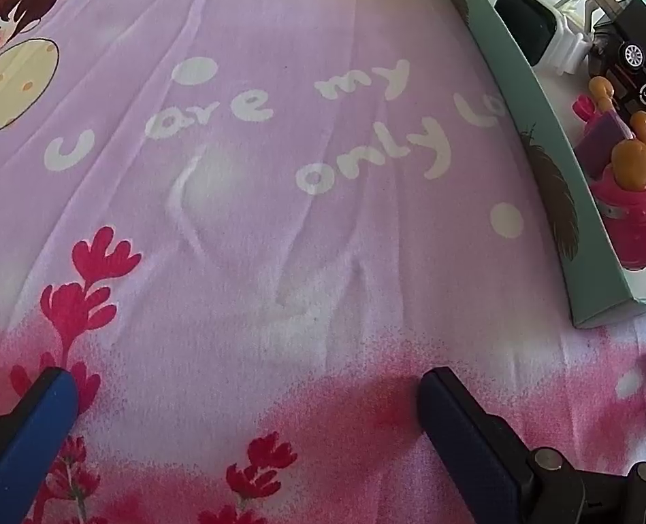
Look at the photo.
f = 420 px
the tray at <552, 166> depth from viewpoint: 13.2 centimetres
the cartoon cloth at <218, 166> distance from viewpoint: 13.6 centimetres
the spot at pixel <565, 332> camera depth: 12.5 centimetres
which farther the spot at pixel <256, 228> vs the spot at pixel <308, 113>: the spot at pixel <308, 113>
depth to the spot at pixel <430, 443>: 10.8 centimetres
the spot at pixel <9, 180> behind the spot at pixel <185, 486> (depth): 3.0 centimetres
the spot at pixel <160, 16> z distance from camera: 16.5 centimetres
